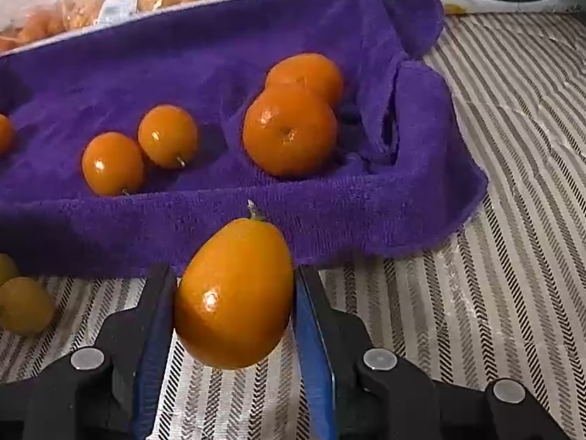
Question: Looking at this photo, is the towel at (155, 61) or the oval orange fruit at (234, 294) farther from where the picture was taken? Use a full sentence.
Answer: For the towel at (155, 61) versus the oval orange fruit at (234, 294), the deeper object is the towel.

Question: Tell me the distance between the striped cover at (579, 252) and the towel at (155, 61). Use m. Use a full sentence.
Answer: Taking depth into account, the striped cover at (579, 252) and the towel at (155, 61) are 0.309 m apart.

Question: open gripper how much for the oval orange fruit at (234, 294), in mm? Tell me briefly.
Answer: The oval orange fruit at (234, 294) measures 30 mm across.

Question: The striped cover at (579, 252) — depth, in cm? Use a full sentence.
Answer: Measured from the camera, the striped cover at (579, 252) is 13.1 cm away.

